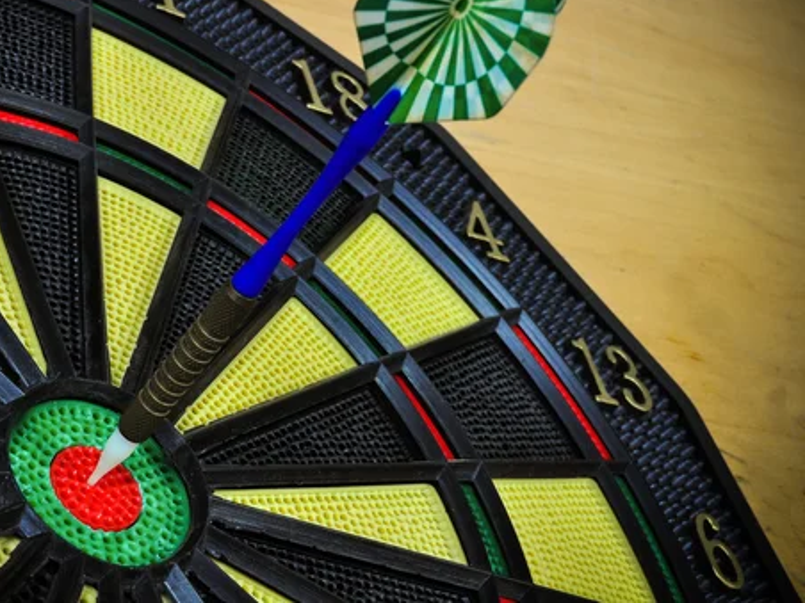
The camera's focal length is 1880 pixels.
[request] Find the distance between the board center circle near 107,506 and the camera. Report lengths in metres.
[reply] 0.395
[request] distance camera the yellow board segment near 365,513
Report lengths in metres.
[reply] 0.431
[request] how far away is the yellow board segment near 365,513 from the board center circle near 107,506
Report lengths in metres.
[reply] 0.067
